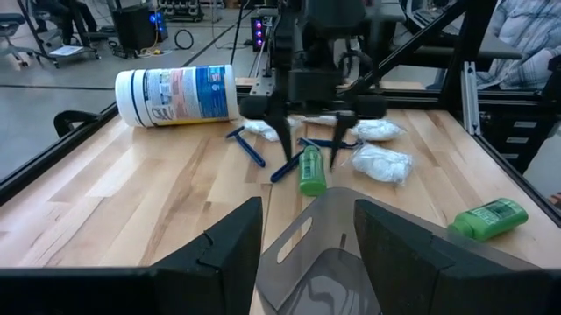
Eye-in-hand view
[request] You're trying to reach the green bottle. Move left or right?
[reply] Right
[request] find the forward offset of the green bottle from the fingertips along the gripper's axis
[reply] 27.5 centimetres
